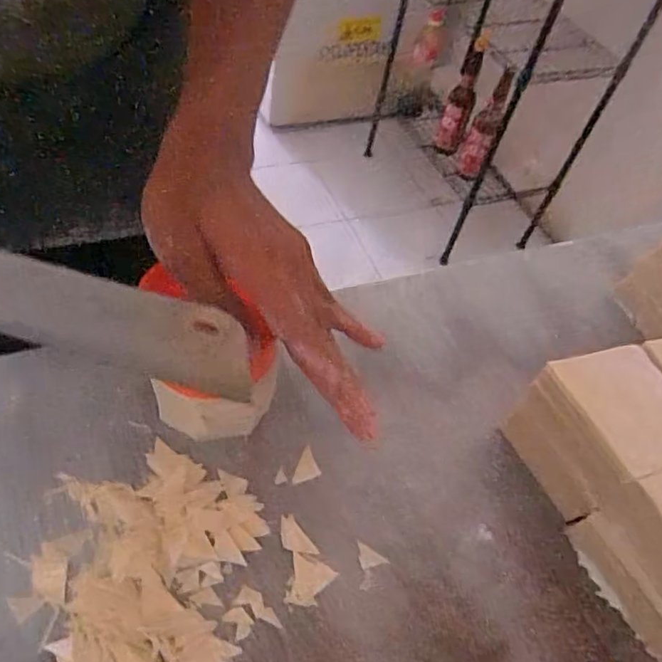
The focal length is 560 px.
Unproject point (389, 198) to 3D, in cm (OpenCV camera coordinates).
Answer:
(18.1, -42.5, 190.6)

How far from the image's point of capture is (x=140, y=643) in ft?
0.922

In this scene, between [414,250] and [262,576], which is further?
[414,250]

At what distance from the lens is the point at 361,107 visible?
73.64 inches

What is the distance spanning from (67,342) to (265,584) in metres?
0.208

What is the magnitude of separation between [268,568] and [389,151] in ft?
5.661

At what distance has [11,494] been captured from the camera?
1.057 feet

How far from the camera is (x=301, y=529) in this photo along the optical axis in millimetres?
339

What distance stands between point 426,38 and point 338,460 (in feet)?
4.978

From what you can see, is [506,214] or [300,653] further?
[506,214]

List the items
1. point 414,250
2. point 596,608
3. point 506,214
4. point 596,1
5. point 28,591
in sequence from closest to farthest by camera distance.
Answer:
point 28,591
point 596,608
point 596,1
point 506,214
point 414,250

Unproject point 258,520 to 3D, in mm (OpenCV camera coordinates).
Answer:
(-45, 118, 338)

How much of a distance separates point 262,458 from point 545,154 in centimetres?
137.9

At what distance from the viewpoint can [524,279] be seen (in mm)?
518

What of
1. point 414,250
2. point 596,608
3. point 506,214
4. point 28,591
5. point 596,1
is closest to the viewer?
point 28,591

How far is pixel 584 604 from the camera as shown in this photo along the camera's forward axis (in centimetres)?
33.7

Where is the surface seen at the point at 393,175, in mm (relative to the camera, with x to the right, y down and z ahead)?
(195, -495, 1889)

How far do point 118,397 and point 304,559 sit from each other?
0.162 m

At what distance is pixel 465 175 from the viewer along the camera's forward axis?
1.531 m

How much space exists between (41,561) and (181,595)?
8.4 centimetres

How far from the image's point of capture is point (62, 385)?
363mm

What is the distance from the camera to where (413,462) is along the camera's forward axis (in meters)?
0.377

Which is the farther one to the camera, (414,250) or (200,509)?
(414,250)
